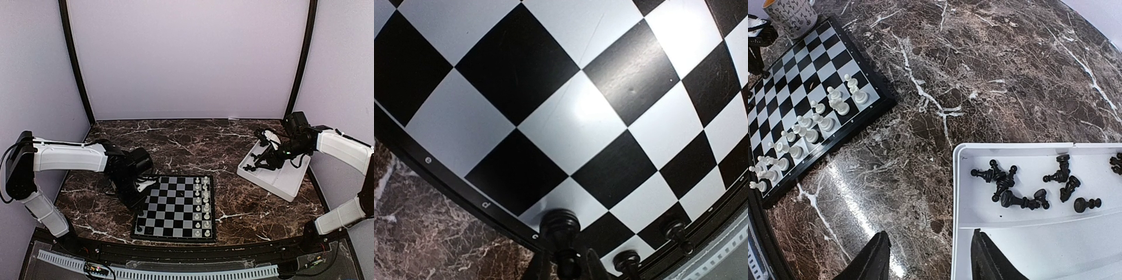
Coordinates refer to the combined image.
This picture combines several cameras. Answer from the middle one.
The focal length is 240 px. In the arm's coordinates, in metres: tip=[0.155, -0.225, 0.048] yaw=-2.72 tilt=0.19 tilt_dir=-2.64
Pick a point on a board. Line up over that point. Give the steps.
Board: pixel (572, 106)
Going straight down, the gripper lands at: (556, 228)
Error right in the picture ~ 0.007 m
Error up in the picture ~ 0.062 m
Picture right, in the arm's axes = (cos(yaw), sin(yaw)) = (cos(-2.72), sin(-2.72)) = (-0.912, -0.409)
Picture up, in the arm's axes = (-sin(yaw), cos(yaw)) = (0.409, -0.912)
Move = error right * picture right + error up * picture up = 0.007 * (-0.912, -0.409) + 0.062 * (0.409, -0.912) = (0.019, -0.059) m
New position = tip + move = (0.155, -0.225) + (0.019, -0.059) = (0.174, -0.284) m
Distance to move = sqrt(0.019**2 + (-0.059)**2) = 0.062 m
Lined up before moving (within 0.02 m)? 0.062 >= 0.02, so no
